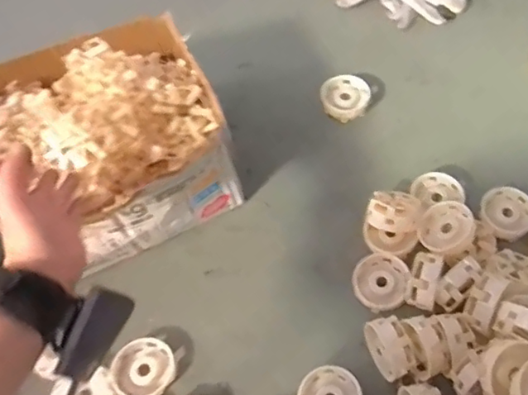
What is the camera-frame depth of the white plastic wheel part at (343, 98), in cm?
83.0
